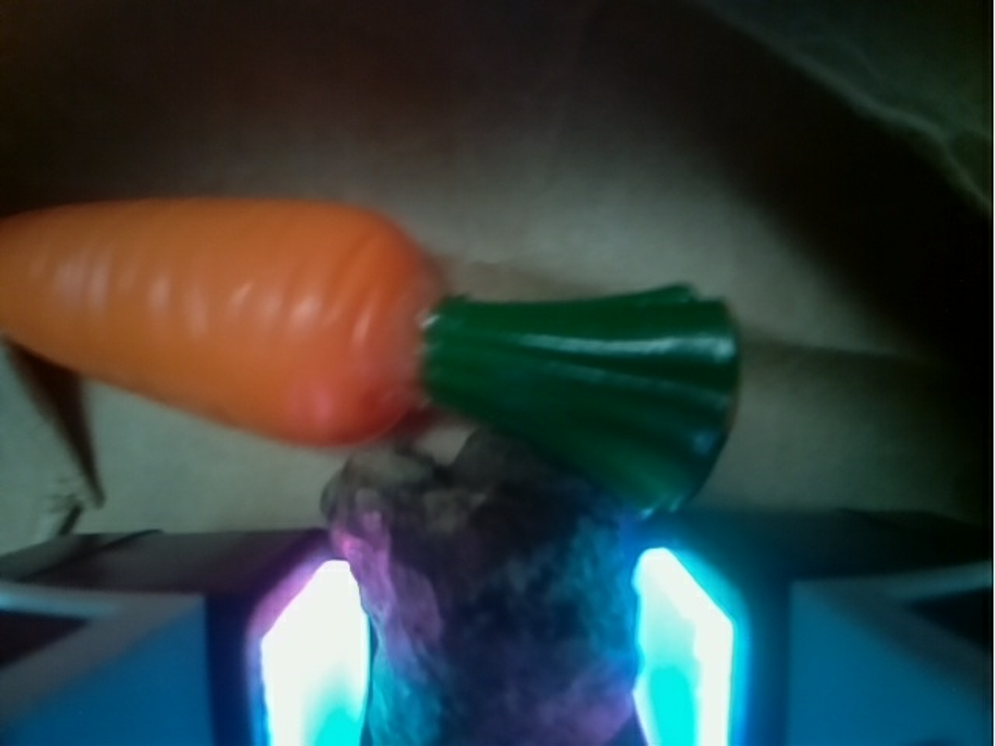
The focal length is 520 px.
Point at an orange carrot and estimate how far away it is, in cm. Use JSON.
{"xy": [268, 317], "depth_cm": 4.6}
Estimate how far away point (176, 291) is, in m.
0.049
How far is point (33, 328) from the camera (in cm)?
5.8
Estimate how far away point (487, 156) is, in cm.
6.1
